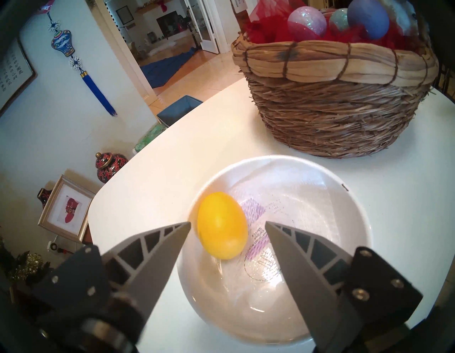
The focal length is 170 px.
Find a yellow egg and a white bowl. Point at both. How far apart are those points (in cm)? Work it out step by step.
Yellow egg: at (221, 226), depth ≈ 12.8 cm
White bowl: at (354, 214), depth ≈ 11.7 cm
Offset in the image plane ≈ 9.8 cm
Depth offset = 12.8 - 11.7 = 1.1 cm
Distance = sqrt(offset in the image plane^2 + depth offset^2) = sqrt(9.8^2 + 1.1^2) = 9.9 cm
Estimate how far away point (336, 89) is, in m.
0.118
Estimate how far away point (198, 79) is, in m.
2.485
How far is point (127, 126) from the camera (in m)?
1.201
